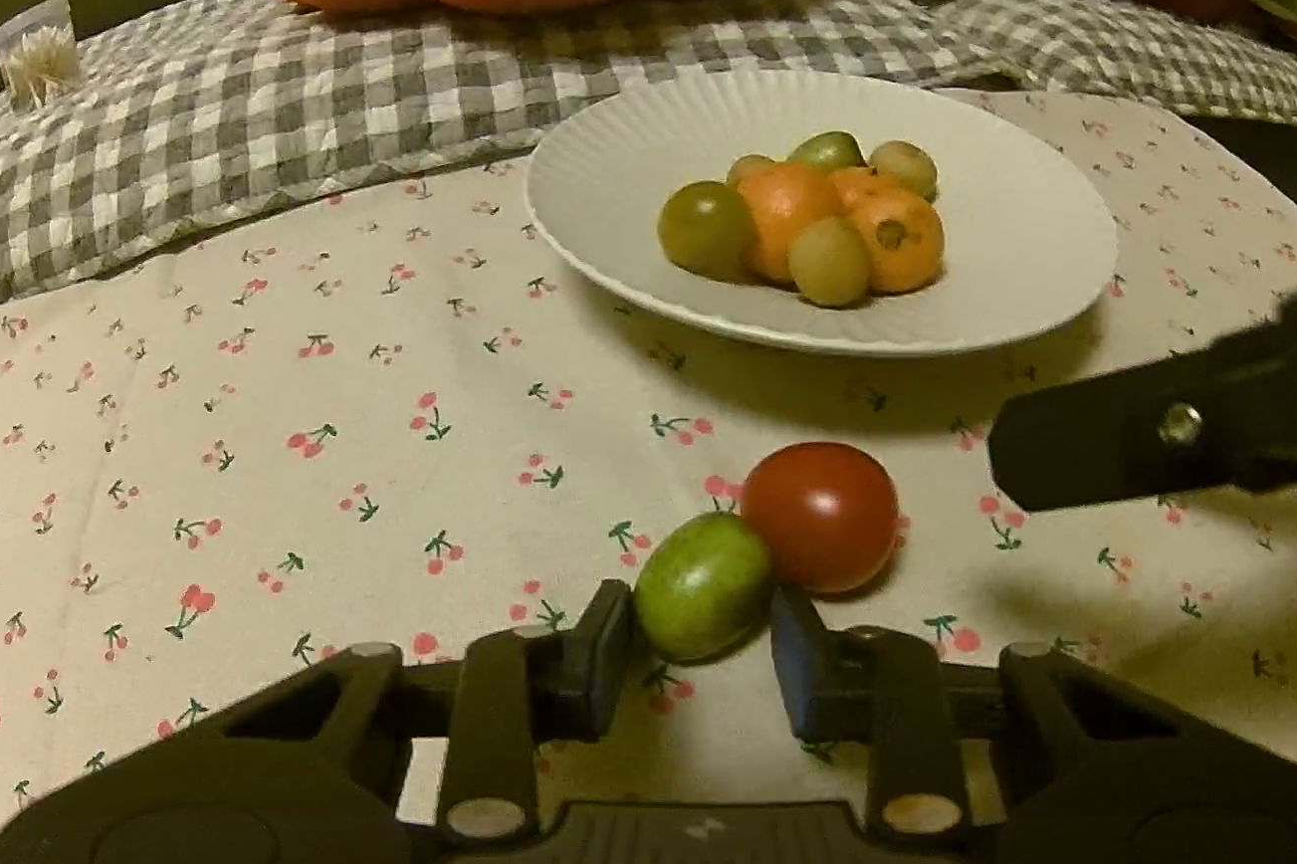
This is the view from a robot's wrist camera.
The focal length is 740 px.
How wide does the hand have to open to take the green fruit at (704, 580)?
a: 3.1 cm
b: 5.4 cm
a

